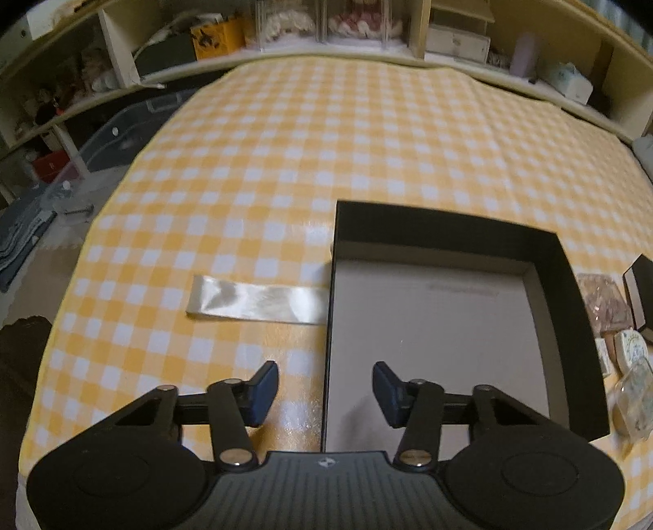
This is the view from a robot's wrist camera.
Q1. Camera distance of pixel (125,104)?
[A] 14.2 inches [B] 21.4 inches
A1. [B]

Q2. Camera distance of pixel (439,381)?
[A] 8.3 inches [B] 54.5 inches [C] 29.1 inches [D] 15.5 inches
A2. [A]

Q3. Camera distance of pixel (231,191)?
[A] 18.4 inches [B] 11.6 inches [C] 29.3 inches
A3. [B]

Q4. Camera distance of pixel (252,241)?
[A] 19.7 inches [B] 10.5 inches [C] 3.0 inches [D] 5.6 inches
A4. [B]

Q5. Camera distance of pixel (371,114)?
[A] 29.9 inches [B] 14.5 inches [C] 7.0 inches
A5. [B]

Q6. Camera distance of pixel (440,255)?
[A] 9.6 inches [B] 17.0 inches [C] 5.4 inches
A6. [A]

